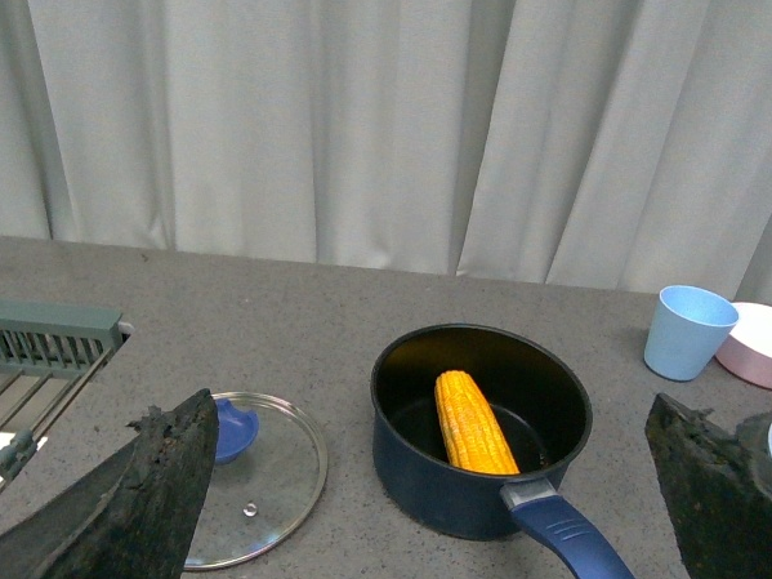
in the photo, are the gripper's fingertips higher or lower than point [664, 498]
higher
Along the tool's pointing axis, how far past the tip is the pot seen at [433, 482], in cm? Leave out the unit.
16.7
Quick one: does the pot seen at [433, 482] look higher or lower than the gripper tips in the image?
lower
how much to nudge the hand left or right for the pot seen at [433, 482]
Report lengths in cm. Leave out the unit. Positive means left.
-2.6
